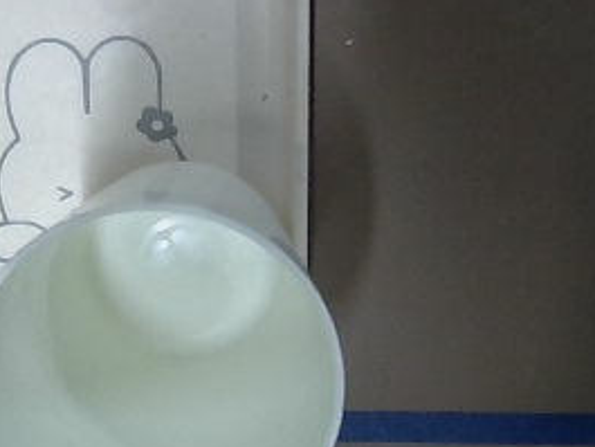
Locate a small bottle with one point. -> Not in frame
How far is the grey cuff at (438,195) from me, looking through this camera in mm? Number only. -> Not in view
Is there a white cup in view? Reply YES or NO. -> YES
